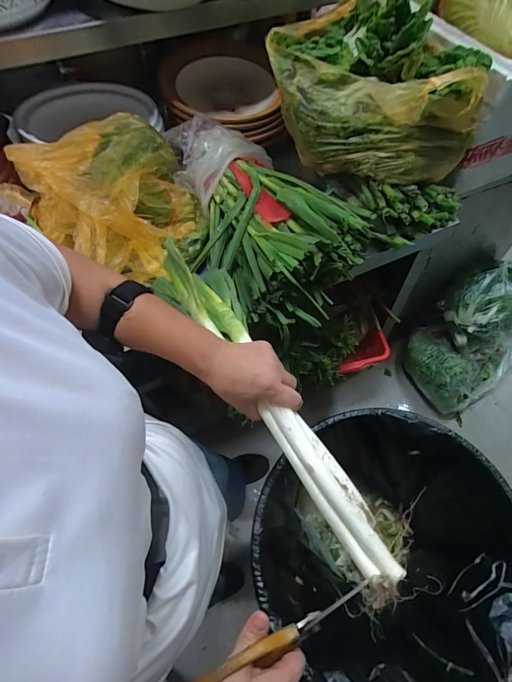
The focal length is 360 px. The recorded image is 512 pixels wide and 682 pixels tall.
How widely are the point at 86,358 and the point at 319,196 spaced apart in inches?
23.76

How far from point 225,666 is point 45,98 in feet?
4.147

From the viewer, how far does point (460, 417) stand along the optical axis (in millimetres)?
1413

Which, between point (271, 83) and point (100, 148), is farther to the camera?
point (271, 83)

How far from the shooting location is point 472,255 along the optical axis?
1.392 metres

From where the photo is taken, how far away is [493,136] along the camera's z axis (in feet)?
2.557

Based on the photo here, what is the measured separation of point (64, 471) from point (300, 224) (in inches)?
22.68

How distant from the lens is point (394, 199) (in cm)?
73.2

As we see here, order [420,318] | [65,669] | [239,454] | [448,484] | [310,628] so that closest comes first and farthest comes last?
[65,669], [310,628], [448,484], [239,454], [420,318]

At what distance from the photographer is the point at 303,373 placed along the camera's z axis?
3.218ft

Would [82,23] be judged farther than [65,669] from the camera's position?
Yes

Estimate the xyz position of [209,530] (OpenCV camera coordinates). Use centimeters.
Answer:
(-5.2, 22.1, 40.2)

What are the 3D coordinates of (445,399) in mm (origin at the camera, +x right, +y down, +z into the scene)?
(760, 237, 1343)

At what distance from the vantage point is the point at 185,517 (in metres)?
0.345

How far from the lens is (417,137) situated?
71.3cm

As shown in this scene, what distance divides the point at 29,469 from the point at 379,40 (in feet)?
2.931

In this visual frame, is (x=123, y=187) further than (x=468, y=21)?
No

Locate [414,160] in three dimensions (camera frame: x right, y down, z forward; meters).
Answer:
(0.328, -0.364, 0.729)

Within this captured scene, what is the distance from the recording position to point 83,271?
40.2 cm

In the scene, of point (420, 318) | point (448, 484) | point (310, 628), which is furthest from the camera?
point (420, 318)

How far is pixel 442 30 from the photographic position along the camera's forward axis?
0.742 meters

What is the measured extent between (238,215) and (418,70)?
44.8 centimetres

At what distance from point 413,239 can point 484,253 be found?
30.43 inches
